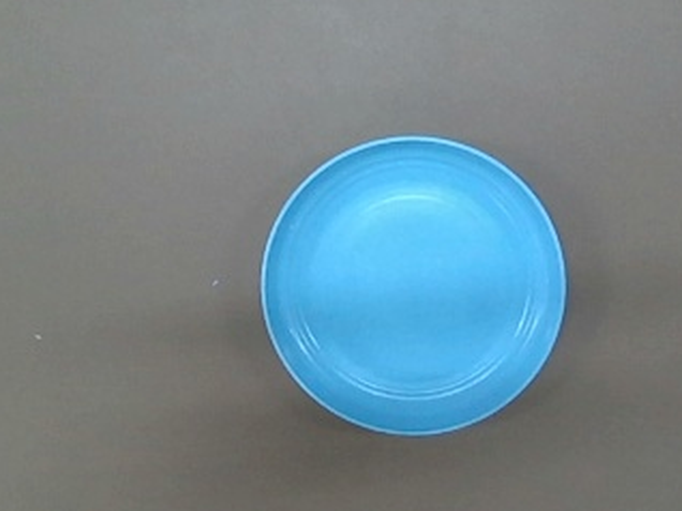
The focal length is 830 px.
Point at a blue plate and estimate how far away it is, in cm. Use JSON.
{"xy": [414, 260], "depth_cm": 55.5}
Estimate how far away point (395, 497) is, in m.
0.584
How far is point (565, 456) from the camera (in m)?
0.578
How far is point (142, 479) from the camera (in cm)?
58.6
